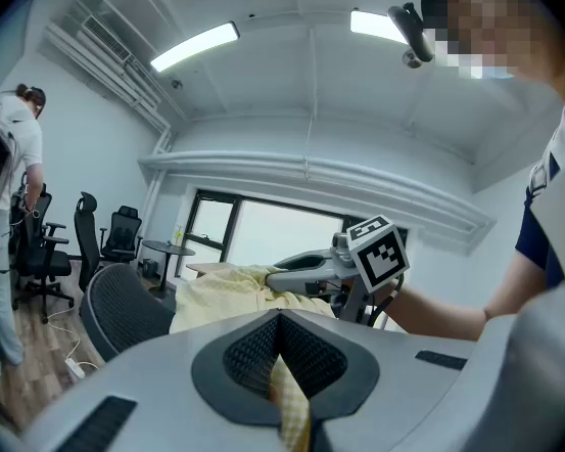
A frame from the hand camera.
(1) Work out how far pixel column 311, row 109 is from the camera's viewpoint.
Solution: About 235 cm
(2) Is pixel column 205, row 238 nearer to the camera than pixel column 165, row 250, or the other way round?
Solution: Pixel column 165, row 250
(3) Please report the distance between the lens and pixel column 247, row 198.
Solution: About 270 cm
